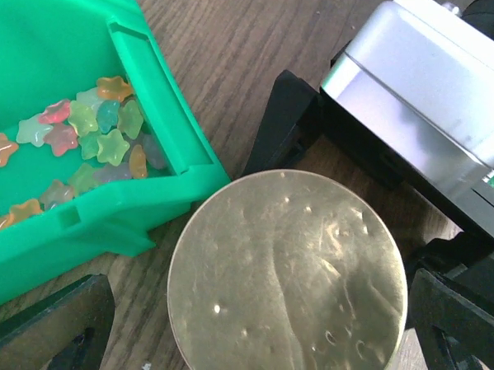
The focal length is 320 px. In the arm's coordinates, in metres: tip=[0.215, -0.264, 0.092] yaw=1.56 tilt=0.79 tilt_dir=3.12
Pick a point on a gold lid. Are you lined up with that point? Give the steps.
Gold lid: pixel (286, 275)
Spot straight below the gripper: (261, 293)
Gap right in the image ~ 0.009 m
Gap up in the image ~ 0.006 m
Image right, in the arm's axes = (cos(yaw), sin(yaw)) = (cos(1.56), sin(1.56)) = (0.011, 1.000)
Image up, in the arm's axes = (-sin(yaw), cos(yaw)) = (-1.000, 0.011)
Move = gap right * image right + gap up * image up = 0.009 * (0.011, 1.000) + 0.006 * (-1.000, 0.011) = (-0.006, 0.009) m
Target = tip + move = (0.215, -0.264) + (-0.006, 0.009) = (0.209, -0.255) m
Distance to move = sqrt((-0.006)**2 + 0.009**2) = 0.011 m
Lined up (within 0.02 m)? 0.011 < 0.02, so yes
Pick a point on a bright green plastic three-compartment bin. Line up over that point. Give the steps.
Bright green plastic three-compartment bin: pixel (68, 31)
Spot straight below the gripper: (261, 293)
Gap right in the image ~ -0.093 m
Gap up in the image ~ 0.120 m
Image right, in the arm's axes = (cos(yaw), sin(yaw)) = (cos(1.56), sin(1.56)) = (0.011, 1.000)
Image up, in the arm's axes = (-sin(yaw), cos(yaw)) = (-1.000, 0.011)
Move = gap right * image right + gap up * image up = -0.093 * (0.011, 1.000) + 0.120 * (-1.000, 0.011) = (-0.121, -0.092) m
Target = tip + move = (0.215, -0.264) + (-0.121, -0.092) = (0.094, -0.356) m
Distance to move = sqrt((-0.121)**2 + (-0.092)**2) = 0.152 m
Lined up to begin with (within 0.02 m)? 0.152 >= 0.02, so no
